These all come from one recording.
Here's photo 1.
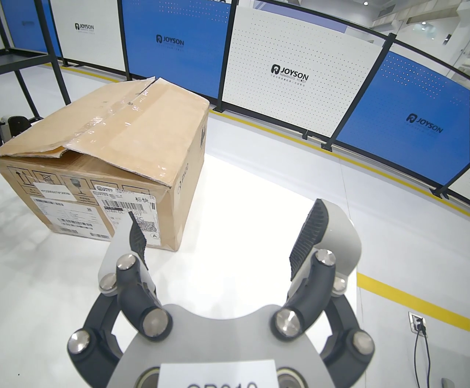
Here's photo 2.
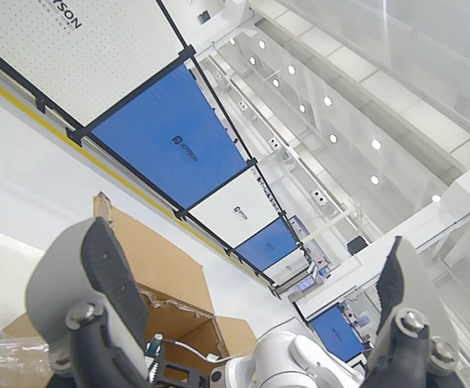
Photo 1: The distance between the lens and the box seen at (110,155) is 0.22 m.
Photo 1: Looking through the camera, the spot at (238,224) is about 0.39 m away.
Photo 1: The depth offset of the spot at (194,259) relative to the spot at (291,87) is -1.68 m.
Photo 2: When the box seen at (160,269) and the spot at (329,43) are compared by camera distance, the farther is the spot at (329,43).
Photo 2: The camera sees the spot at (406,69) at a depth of 8.73 m.
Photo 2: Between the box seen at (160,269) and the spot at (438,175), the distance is 9.88 m.
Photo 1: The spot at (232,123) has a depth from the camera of 2.13 m.
